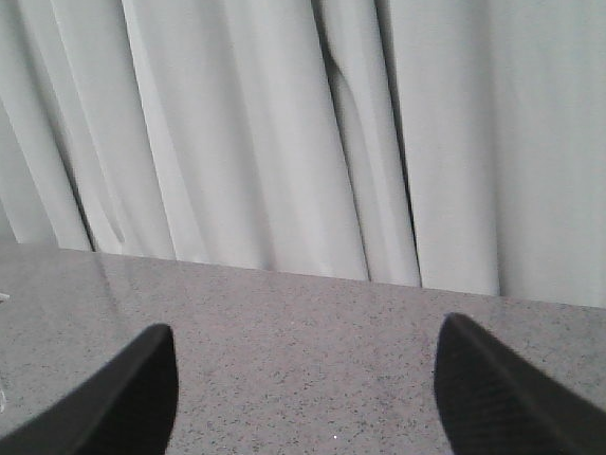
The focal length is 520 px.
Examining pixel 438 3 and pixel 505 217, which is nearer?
pixel 438 3

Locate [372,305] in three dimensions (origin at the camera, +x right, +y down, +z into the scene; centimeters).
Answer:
(8.7, 9.7, 65.0)

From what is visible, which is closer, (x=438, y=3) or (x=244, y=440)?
(x=244, y=440)

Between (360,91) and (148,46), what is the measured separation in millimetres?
311

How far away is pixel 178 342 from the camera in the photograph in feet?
2.13

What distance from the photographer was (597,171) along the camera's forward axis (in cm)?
51.9

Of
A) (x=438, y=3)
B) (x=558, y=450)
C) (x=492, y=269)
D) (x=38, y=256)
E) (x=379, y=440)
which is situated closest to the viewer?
(x=558, y=450)

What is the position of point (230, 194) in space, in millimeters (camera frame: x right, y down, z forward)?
(-110, -50, 778)

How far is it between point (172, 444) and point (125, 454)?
439 millimetres

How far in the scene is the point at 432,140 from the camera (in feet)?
1.93

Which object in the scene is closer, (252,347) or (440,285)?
(252,347)

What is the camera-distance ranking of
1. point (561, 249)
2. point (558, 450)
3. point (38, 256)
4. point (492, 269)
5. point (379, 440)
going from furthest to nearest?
point (38, 256)
point (492, 269)
point (561, 249)
point (379, 440)
point (558, 450)

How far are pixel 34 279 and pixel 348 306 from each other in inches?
23.68

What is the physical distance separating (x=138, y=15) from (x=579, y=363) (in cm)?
66.7

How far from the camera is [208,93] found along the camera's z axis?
2.369ft

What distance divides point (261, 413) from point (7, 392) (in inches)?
12.71

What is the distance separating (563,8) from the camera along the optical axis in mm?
489

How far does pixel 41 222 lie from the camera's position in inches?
42.43

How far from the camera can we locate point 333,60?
63.5 centimetres

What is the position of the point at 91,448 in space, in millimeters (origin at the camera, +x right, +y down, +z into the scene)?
(-29, 30, 73)

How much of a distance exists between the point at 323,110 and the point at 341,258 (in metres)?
0.21

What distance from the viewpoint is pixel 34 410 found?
1.872ft

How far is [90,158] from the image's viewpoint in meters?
0.92
